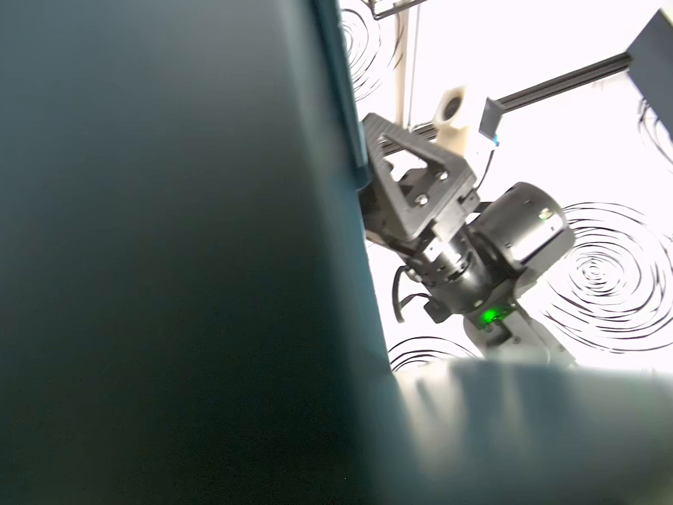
### So which is further, point 636,17 or point 536,225?
point 636,17

### Give an estimate of the distance between point 372,36 and point 636,17.
619 millimetres

### I want to know how far point 372,36 is from the camera.
576 millimetres

